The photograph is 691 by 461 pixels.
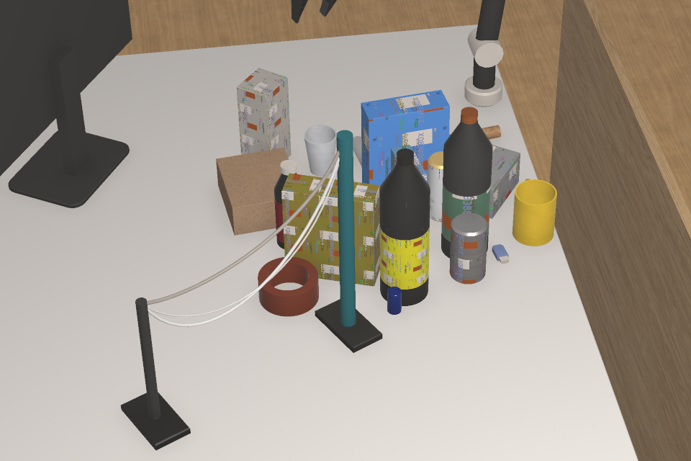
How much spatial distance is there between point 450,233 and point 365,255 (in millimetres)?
174

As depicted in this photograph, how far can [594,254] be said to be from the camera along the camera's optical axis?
377.3 centimetres

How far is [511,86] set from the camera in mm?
4862

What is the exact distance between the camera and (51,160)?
135.83 inches

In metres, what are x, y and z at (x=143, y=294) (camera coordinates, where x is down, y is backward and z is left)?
(0.118, -3.151, 0.369)

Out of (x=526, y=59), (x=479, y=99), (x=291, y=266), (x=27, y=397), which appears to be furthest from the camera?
(x=526, y=59)

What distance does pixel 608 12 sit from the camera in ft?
16.89

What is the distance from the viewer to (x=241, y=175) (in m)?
3.31

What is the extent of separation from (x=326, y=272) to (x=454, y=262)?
0.772 ft

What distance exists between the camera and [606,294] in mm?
3698

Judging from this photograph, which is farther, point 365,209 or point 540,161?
point 540,161

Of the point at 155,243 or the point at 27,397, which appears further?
the point at 155,243

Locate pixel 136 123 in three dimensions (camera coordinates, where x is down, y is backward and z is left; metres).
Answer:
(-0.221, -3.561, 0.431)

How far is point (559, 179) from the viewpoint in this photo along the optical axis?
159.27 inches

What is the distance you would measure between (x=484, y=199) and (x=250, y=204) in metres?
0.45

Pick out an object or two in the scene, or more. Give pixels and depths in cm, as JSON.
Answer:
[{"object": "bottle", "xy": [466, 174], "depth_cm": 307.7}]

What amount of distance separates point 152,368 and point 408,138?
74.1 cm

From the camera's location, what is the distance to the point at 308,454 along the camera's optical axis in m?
2.84
